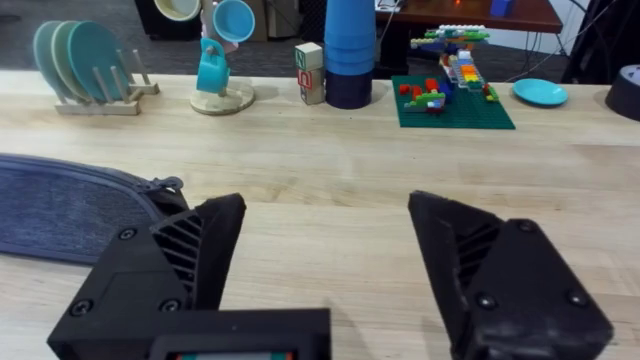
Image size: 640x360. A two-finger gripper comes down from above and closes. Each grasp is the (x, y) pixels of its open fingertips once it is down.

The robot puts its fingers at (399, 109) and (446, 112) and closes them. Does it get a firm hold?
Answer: Yes

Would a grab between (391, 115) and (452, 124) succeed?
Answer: No

